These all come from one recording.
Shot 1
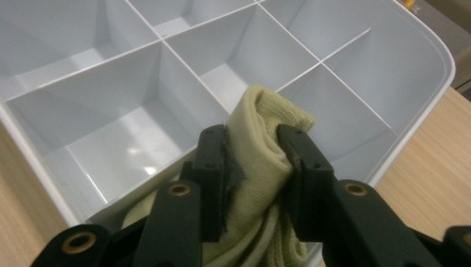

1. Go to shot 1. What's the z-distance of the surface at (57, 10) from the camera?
About 153 mm.
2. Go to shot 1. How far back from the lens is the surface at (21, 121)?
About 116 mm.
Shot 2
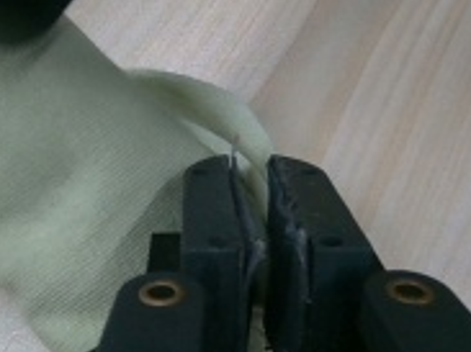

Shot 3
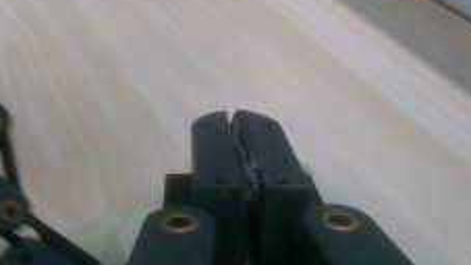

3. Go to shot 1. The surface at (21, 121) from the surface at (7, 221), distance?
About 58 mm.
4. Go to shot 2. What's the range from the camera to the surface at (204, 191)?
About 91 mm.
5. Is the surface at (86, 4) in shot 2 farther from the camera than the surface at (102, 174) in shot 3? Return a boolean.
False
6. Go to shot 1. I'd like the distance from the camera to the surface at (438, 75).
About 180 mm.
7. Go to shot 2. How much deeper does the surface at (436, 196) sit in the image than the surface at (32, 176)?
About 44 mm.
